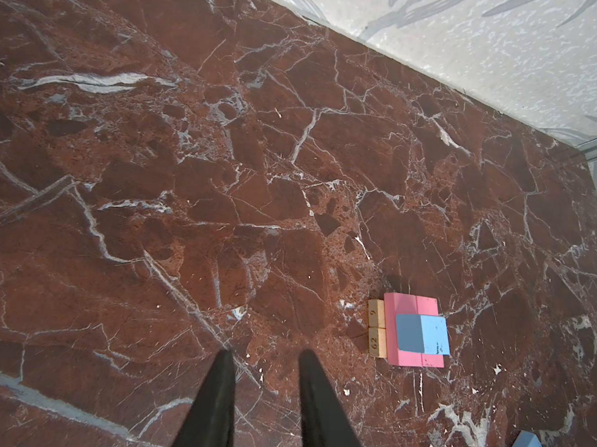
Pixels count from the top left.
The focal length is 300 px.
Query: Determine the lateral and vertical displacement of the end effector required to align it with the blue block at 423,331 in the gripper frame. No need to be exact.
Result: right: 5 inches, then down: 5 inches
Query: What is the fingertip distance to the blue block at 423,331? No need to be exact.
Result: 8 inches
